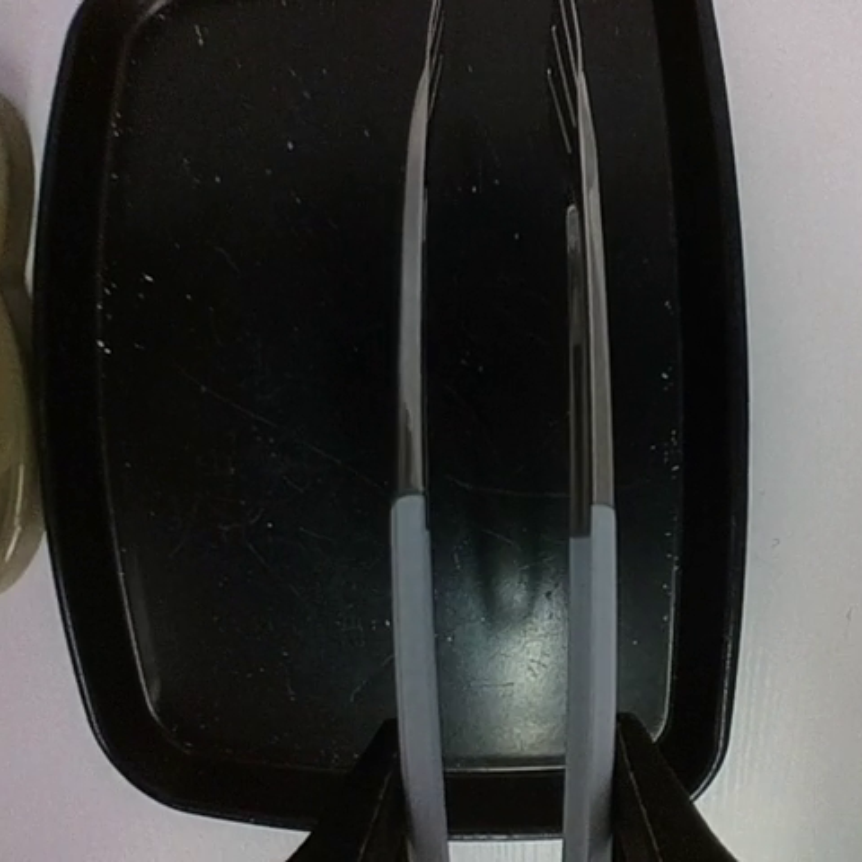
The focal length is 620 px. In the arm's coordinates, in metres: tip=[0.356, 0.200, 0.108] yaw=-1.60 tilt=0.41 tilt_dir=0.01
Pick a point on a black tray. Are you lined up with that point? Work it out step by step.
Black tray: pixel (218, 241)
Spot straight below the gripper: (517, 571)
Gap right in the image ≈ -0.103 m
Gap up in the image ≈ 0.117 m
Image right, in the arm's axes = (cos(yaw), sin(yaw)) = (cos(-1.60), sin(-1.60)) = (-0.029, -1.000)
Image up, in the arm's axes = (-sin(yaw), cos(yaw)) = (1.000, -0.029)
Move = gap right * image right + gap up * image up = -0.103 * (-0.029, -1.000) + 0.117 * (1.000, -0.029) = (0.120, 0.100) m
Target = tip + move = (0.356, 0.200) + (0.120, 0.100) = (0.476, 0.300) m
Distance to move = sqrt(0.120^2 + 0.100^2) = 0.156 m
Lined up (within 0.02 m)? 0.156 >= 0.02, so no
